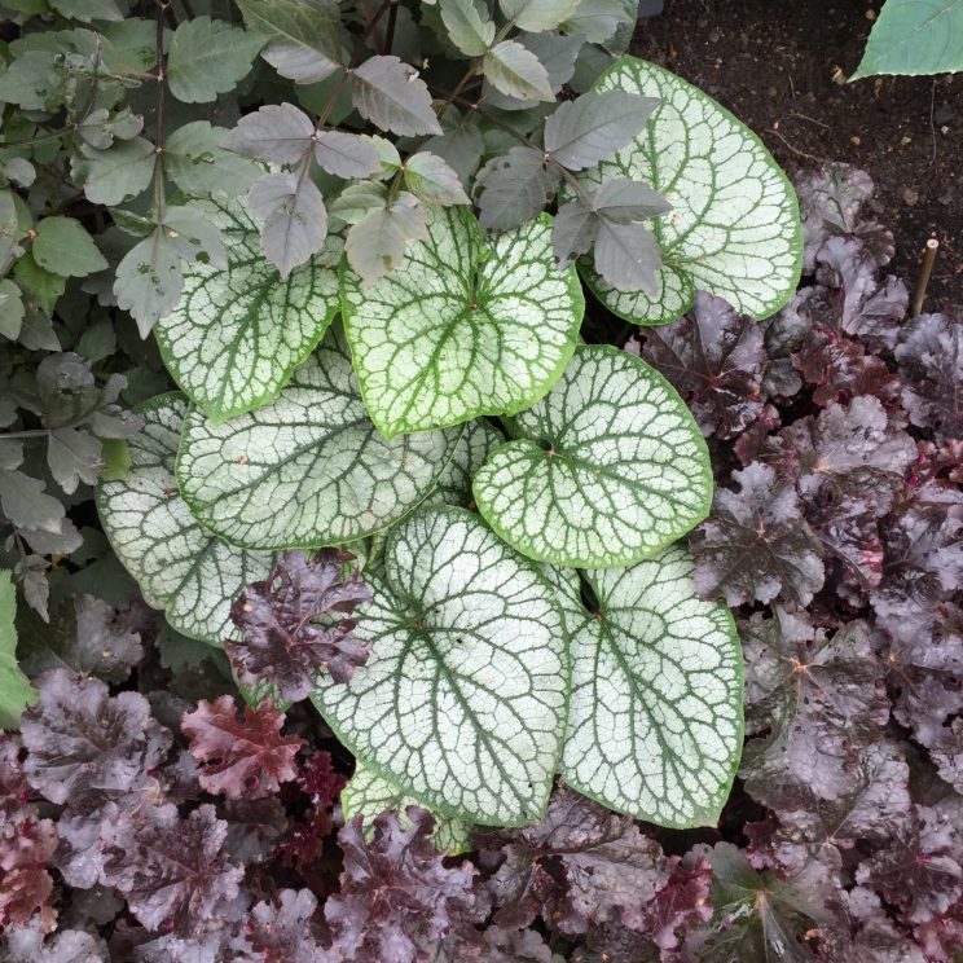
Prompt: What's the as-the-crow-flies distance from the small wooden stake @ 924,276 to the purple heuchera leaf @ 575,869? Report lengths in centimetres. Tell me briefly.
Response: approx 36.3 centimeters

Prompt: How far away from the viewer does the purple heuchera leaf @ 575,869 sit? Report lengths in centimetres. Answer in a sentence.
Response: I'd say 68.5 centimeters.

Prompt: Which of the two, the spot at pixel 813,51 or the spot at pixel 768,633, is further from the camera? Answer in a sentence.
Response: It would be the spot at pixel 813,51.

Prompt: Where along the depth axis is the small wooden stake, counting from the camera? Report lengths in centimetres. Tell me briefly.
Response: 78.8 centimeters.

Prompt: The spot at pixel 945,627 is less than 160 centimeters from camera, true? (yes/no)
Response: yes

Prompt: Find the depth of the spot at pixel 176,567. Report lengths in centimetres. Tell me briefly.
Response: Maybe 69.1 centimeters.

